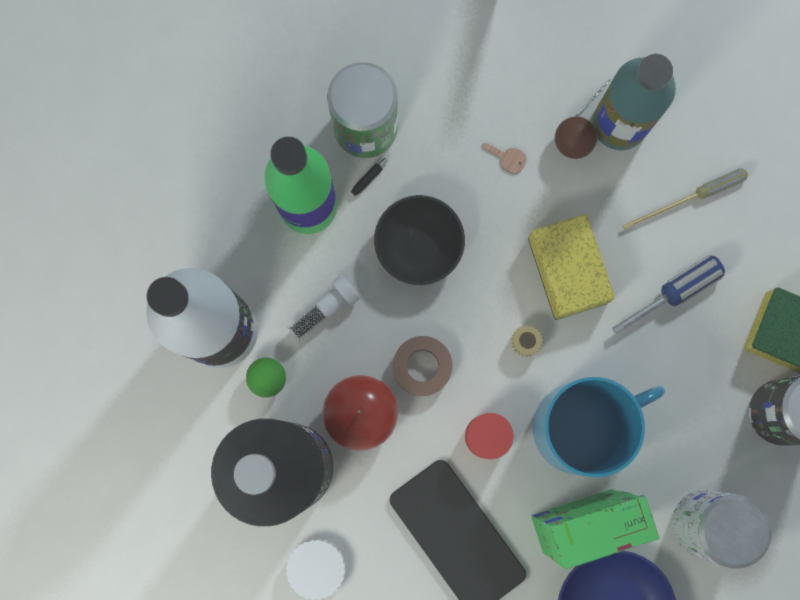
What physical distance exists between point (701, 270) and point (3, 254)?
0.704 m

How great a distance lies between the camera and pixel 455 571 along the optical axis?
1.251 m

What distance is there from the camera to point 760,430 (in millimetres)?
1250

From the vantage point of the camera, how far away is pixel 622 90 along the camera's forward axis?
3.836 feet

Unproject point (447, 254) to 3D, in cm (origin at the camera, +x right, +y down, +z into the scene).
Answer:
(4.8, -4.6, 128.6)

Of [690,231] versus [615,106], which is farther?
[690,231]

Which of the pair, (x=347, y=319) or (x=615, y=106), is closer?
(x=615, y=106)

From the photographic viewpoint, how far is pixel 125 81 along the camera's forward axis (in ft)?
4.317

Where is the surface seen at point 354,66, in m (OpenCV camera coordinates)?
(-0.043, -0.219, 1.192)

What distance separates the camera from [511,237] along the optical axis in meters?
1.297

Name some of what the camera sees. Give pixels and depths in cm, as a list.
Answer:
- box (595, 527): 109.0 cm
- ball (575, 137): 126.6 cm

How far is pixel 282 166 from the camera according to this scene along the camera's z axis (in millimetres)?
1070

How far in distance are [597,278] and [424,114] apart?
247 millimetres

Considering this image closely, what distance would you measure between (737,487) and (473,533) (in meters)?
0.268

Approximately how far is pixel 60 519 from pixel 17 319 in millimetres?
206

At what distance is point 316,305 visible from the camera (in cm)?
126.6

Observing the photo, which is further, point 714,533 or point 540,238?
point 540,238

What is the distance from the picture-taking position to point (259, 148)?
1308 mm
